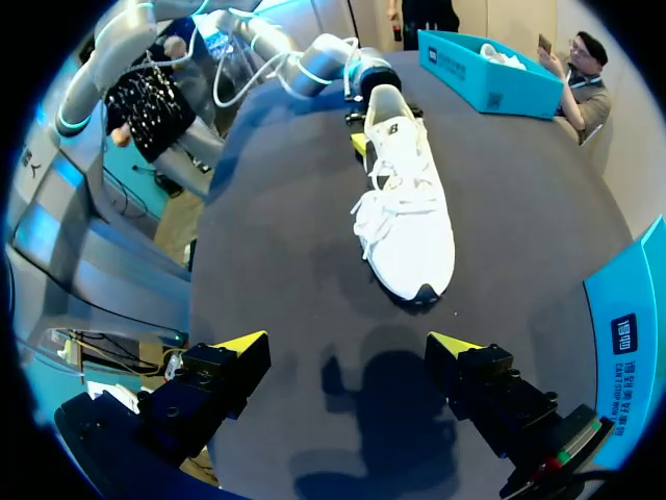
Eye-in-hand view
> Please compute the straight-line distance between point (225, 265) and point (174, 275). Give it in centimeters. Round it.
Approximately 42 cm
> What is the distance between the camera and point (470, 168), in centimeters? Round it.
Approximately 30 cm
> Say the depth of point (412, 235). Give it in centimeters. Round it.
Approximately 20 cm
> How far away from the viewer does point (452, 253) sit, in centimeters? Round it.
Approximately 21 cm
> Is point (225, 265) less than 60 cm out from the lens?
Yes
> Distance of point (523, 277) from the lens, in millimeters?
Approximately 220 mm
